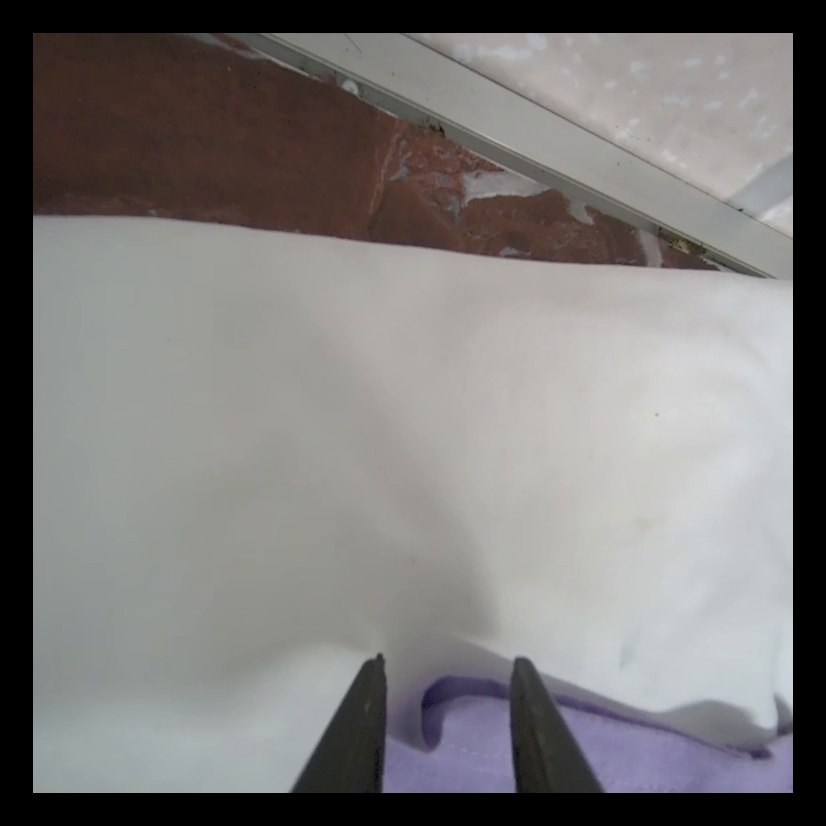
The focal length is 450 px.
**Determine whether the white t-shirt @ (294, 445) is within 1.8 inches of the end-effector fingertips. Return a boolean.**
False

